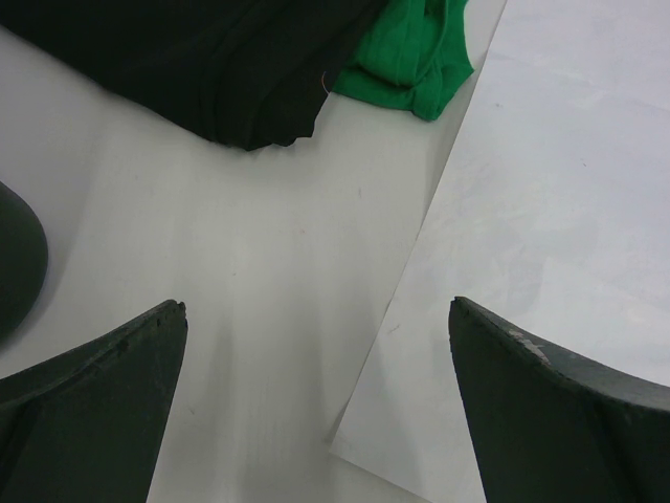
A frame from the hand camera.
which way to nudge the arm for the creased white paper sheet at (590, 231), left or right
Tell me briefly. Right!
What advance is still needed to bring the fingertips level with the creased white paper sheet (cm)? Tell me briefly. Something like 7.1 cm.
